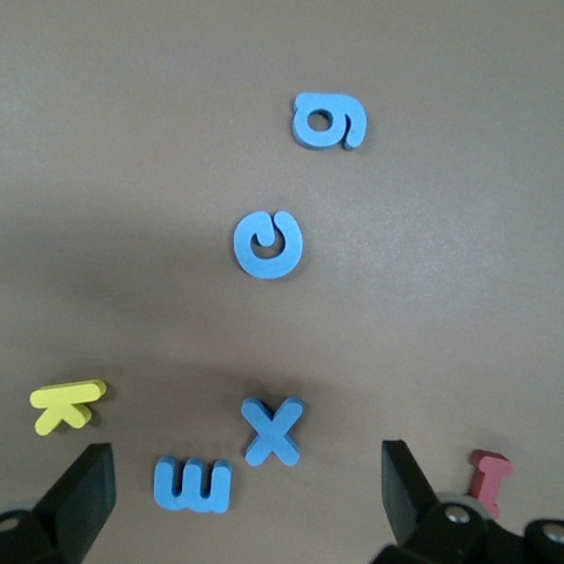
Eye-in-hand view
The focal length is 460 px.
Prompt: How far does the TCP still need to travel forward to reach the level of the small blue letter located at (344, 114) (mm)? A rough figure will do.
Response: 55

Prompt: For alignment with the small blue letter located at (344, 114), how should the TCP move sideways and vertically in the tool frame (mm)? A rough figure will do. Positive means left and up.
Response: (-41, 130)

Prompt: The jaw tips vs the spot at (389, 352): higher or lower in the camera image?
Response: lower

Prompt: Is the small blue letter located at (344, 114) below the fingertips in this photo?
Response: no

